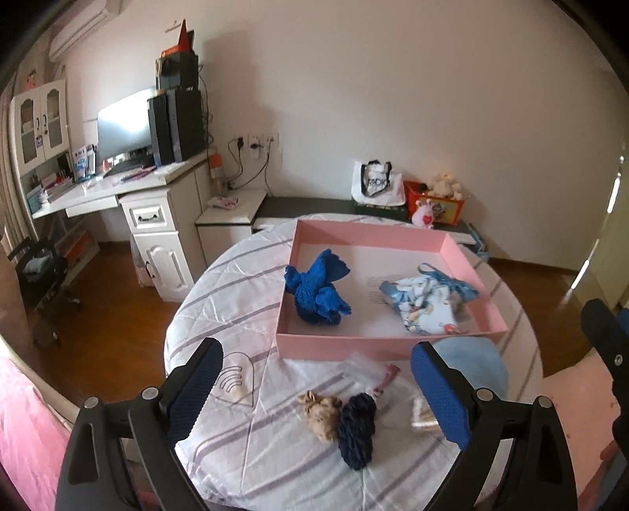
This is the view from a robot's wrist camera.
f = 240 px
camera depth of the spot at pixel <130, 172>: 100.3 centimeters
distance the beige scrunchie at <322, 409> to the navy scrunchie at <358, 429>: 4.0 centimeters
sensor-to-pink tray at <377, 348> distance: 26.2 centimeters
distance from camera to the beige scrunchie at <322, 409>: 20.7 centimeters
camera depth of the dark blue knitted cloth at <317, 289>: 30.1 centimeters
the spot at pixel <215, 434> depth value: 20.8 centimeters
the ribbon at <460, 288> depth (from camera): 28.4 centimeters
